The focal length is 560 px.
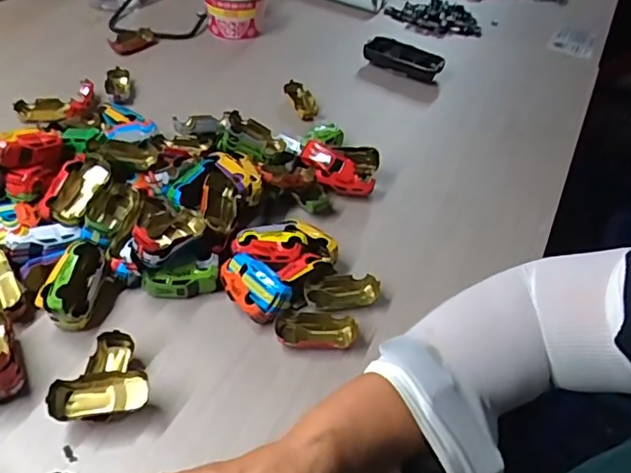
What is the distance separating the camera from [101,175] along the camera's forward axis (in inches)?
20.20

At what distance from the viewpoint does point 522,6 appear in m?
0.79

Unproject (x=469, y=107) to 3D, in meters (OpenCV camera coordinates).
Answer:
(0.196, -0.164, 0.710)

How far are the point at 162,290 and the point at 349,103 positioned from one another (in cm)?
36.7

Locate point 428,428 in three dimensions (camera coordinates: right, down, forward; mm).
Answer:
(65, 110, 320)

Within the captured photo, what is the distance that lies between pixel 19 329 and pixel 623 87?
1.22 meters

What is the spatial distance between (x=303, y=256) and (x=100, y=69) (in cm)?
40.7

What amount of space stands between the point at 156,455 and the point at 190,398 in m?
0.05

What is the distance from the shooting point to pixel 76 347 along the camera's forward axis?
1.422 feet

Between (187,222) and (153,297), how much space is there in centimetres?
7.0

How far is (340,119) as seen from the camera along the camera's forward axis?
0.74 meters

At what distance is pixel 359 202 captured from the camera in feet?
1.85

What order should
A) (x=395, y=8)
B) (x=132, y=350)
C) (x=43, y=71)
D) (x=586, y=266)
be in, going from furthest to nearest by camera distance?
1. (x=395, y=8)
2. (x=43, y=71)
3. (x=132, y=350)
4. (x=586, y=266)

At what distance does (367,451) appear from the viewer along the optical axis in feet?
0.98

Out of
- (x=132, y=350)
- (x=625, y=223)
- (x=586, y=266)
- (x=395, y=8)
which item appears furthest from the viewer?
(x=625, y=223)

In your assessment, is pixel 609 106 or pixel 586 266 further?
pixel 609 106

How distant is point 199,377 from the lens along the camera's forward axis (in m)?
0.42

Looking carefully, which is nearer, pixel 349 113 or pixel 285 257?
pixel 285 257

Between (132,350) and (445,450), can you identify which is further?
(132,350)

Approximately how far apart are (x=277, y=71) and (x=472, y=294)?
438 mm

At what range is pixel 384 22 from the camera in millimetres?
758

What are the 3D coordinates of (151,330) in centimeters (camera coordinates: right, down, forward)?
(-13.2, 7.6, 44.9)

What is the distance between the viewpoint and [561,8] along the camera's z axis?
84.7cm
